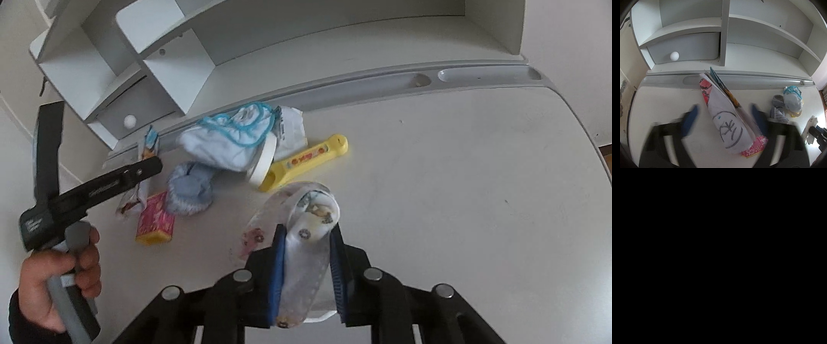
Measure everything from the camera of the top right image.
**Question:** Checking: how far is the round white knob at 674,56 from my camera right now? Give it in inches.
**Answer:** 6.5 in

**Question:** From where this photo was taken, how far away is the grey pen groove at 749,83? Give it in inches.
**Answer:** 7.0 in

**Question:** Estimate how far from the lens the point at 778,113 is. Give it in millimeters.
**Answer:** 104 mm

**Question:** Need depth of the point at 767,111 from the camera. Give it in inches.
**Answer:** 5.4 in

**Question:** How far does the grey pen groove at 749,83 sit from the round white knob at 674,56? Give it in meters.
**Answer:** 0.198 m

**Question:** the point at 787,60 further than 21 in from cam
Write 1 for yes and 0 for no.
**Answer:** 0

